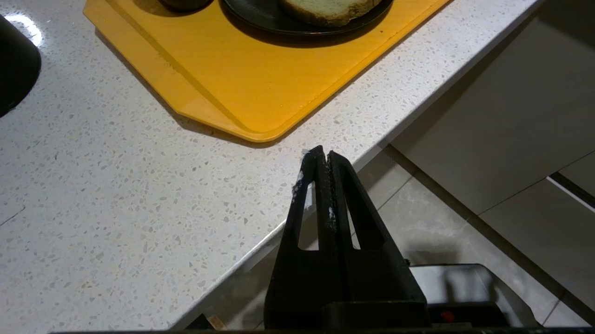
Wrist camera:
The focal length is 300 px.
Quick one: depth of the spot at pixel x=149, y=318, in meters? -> Maybe 0.205 m.
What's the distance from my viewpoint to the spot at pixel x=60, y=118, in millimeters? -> It's about 277 mm away.
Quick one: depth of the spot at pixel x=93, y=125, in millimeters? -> The camera is 273 mm from the spot at pixel x=93, y=125.
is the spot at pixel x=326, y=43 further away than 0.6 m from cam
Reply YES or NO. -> NO
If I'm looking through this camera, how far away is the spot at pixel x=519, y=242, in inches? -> Roughly 35.9 in from the viewpoint.
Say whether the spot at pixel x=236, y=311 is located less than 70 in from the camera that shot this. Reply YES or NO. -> YES
